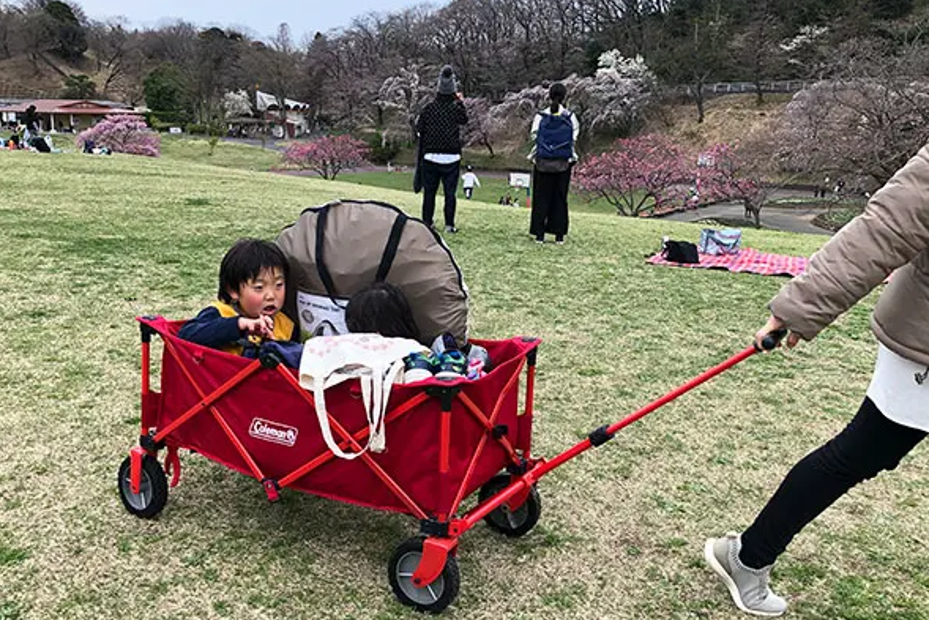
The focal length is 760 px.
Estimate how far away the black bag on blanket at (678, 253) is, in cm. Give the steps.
Opposite edges: (661, 250), (698, 254)
Physical size ≈ 37.7 cm
Size in pixels = √((698 - 661)² + (254 - 250)²) = 37 px
Depth = focal length × physical size / size in pixels = 760 × 37.7 / 37 = 774.4 cm
